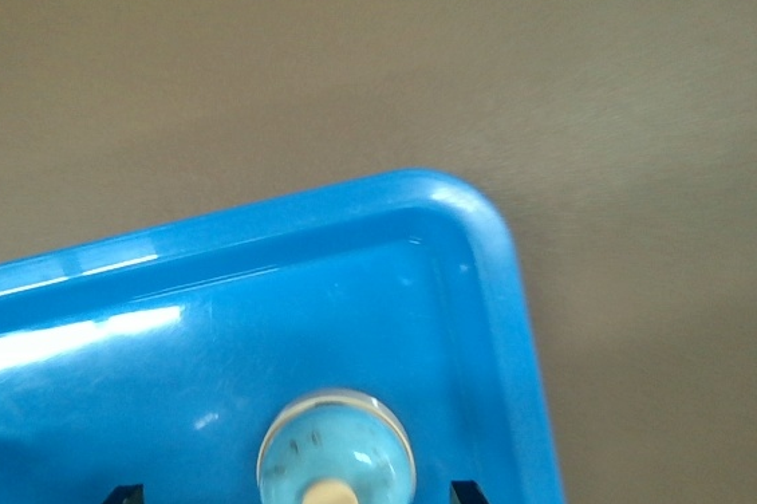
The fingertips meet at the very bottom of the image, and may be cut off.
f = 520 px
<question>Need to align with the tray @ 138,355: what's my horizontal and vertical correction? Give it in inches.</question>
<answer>2.8 inches to the left / 1.2 inches up</answer>
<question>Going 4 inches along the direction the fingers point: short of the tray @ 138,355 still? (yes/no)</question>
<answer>no</answer>
